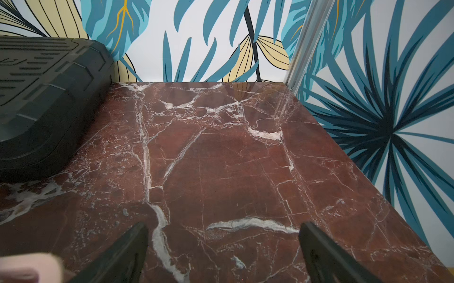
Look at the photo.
Prompt: how far r the fingers from the black plastic case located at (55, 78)
Report lengths in centimeters.
Response: Roughly 28.1 centimetres.

